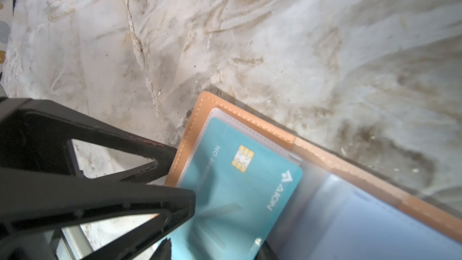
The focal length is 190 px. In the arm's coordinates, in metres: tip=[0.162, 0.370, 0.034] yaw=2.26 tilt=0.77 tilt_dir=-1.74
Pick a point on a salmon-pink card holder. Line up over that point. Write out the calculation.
Salmon-pink card holder: at (324, 156)
Spot straight below the gripper: (216, 245)
Gap right in the picture ≈ 0.052 m
Gap up in the picture ≈ 0.044 m
Picture right, in the arm's axes = (cos(yaw), sin(yaw)) = (cos(2.26), sin(2.26)) = (-0.636, 0.772)
Picture up, in the arm's axes = (-sin(yaw), cos(yaw)) = (-0.772, -0.636)
Move = gap right · picture right + gap up · picture up = 0.052 · (-0.636, 0.772) + 0.044 · (-0.772, -0.636) = (-0.067, 0.012) m
Target = tip + move = (0.162, 0.370) + (-0.067, 0.012) = (0.095, 0.382) m
Distance to move = √((-0.067)² + 0.012²) = 0.068 m
Lined up already (within 0.02 m)? 0.068 ≥ 0.02, so no
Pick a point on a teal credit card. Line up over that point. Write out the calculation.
Teal credit card: at (238, 197)
Spot straight below the gripper: (216, 245)
Gap right in the picture ≈ 0.013 m
Gap up in the picture ≈ 0.025 m
Picture right, in the arm's axes = (cos(yaw), sin(yaw)) = (cos(2.26), sin(2.26)) = (-0.636, 0.772)
Picture up, in the arm's axes = (-sin(yaw), cos(yaw)) = (-0.772, -0.636)
Move = gap right · picture right + gap up · picture up = 0.013 · (-0.636, 0.772) + 0.025 · (-0.772, -0.636) = (-0.028, -0.006) m
Target = tip + move = (0.162, 0.370) + (-0.028, -0.006) = (0.134, 0.364) m
Distance to move = √((-0.028)² + (-0.006)²) = 0.029 m
Lined up already (within 0.02 m)? 0.029 ≥ 0.02, so no
